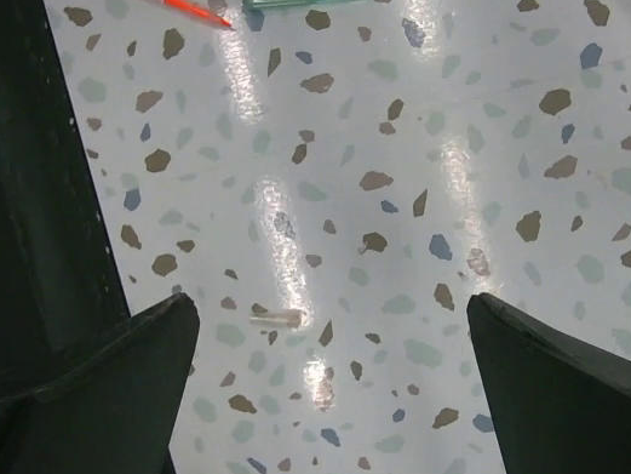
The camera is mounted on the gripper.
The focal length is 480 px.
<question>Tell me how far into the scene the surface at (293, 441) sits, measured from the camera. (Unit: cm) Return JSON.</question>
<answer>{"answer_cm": 32.9}</answer>
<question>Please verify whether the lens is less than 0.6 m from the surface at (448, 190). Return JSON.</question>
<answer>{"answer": true}</answer>
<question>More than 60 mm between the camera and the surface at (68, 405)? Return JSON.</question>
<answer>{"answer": true}</answer>
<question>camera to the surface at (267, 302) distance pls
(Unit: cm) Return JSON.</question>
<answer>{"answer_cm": 32.4}</answer>
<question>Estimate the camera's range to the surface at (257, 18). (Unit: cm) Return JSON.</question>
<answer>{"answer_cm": 31.0}</answer>
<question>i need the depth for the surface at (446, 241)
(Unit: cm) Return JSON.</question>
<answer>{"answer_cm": 30.2}</answer>
